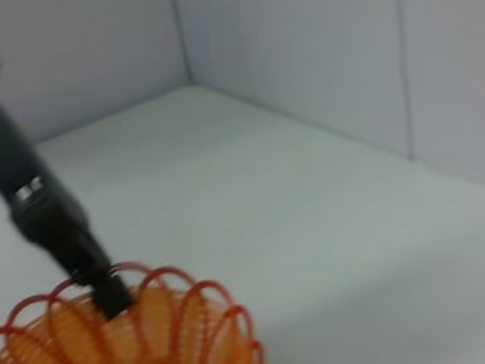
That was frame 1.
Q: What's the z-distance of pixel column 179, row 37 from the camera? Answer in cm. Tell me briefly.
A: Somewhere near 96.5 centimetres.
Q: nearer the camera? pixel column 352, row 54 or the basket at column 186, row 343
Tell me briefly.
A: Pretty sure it's the basket at column 186, row 343.
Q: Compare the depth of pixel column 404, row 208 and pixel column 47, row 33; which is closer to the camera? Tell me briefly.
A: Pixel column 404, row 208 is closer to the camera.
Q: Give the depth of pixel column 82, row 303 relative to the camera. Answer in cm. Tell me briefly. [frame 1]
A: Its depth is about 42.4 centimetres.
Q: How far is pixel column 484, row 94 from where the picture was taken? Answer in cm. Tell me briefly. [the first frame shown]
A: Looks like 56.5 centimetres.
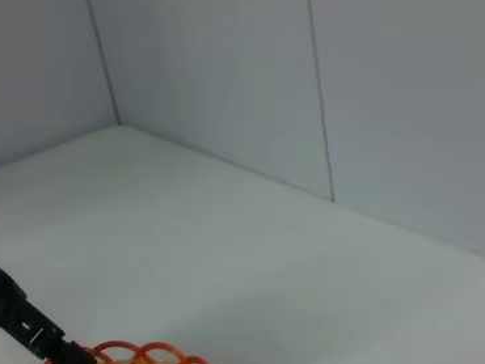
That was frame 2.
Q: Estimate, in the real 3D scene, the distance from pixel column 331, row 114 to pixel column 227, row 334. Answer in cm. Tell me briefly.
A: roughly 20.4 centimetres
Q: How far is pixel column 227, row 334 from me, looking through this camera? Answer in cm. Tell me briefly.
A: 51.2 centimetres or so.
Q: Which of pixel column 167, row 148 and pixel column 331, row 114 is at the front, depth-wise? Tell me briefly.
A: Pixel column 331, row 114, it seems.
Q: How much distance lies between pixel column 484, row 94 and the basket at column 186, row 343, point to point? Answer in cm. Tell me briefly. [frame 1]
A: approx 28.1 centimetres
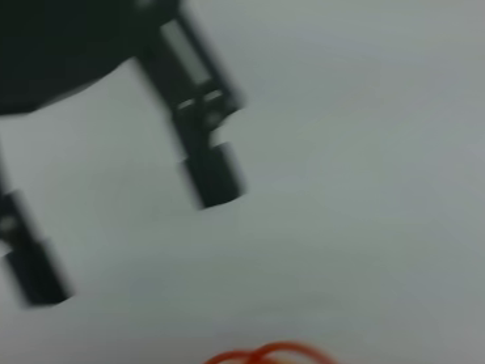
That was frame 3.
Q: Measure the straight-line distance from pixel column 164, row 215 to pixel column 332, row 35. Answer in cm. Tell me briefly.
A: roughly 15.9 centimetres
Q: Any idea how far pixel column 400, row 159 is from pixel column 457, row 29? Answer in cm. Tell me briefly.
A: My estimate is 11.0 centimetres.
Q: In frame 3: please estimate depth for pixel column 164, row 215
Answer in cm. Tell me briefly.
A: 38.0 centimetres, roughly.
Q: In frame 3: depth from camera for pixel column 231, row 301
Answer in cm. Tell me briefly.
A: I'd say 35.5 centimetres.
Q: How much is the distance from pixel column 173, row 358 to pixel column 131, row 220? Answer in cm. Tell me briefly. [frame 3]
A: Best guess: 7.4 centimetres.
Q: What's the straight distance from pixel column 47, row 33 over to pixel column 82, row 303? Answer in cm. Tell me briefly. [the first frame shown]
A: Around 53.2 centimetres, point to point.
